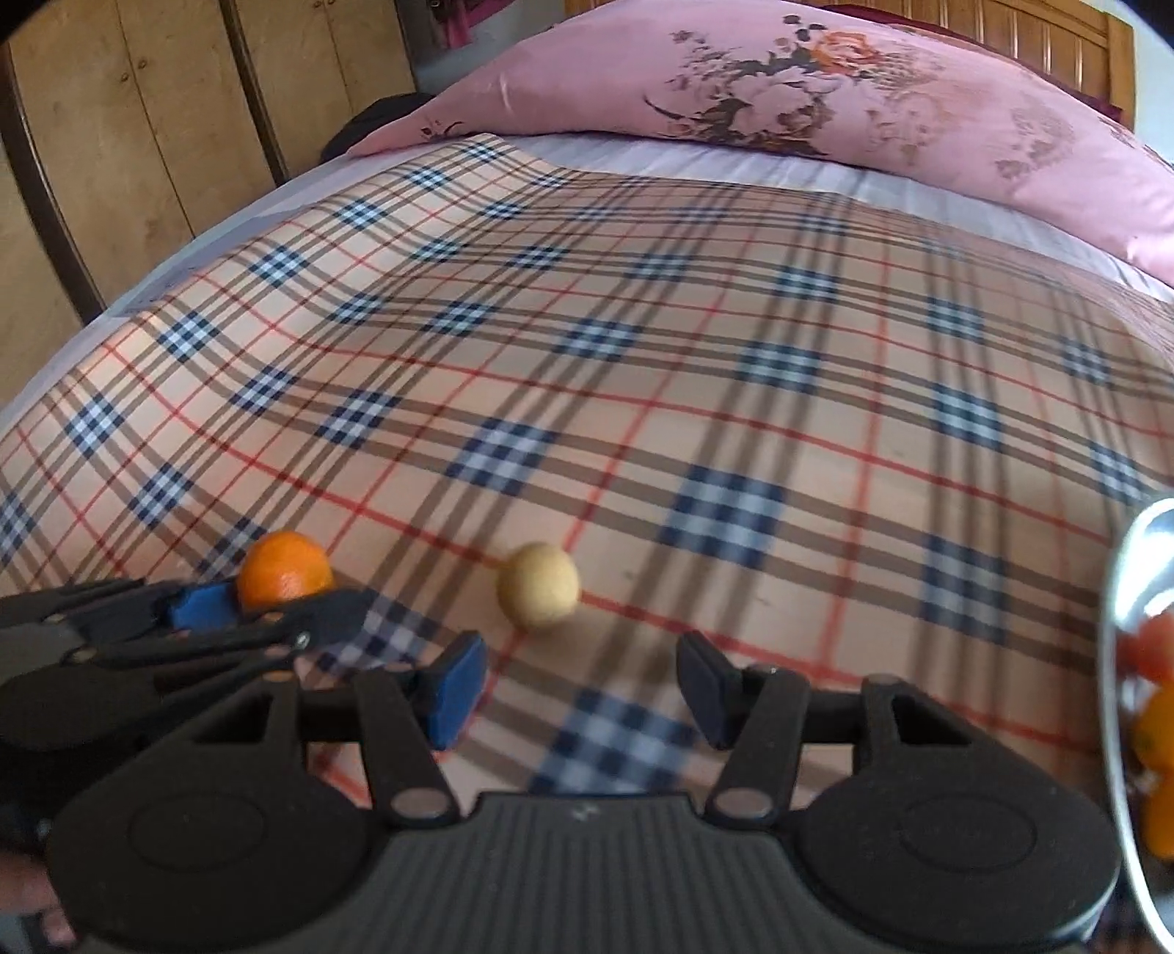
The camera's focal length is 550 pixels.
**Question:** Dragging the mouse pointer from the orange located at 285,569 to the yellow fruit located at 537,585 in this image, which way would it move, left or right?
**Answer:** right

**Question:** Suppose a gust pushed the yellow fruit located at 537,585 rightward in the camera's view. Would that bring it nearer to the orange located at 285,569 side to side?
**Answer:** no

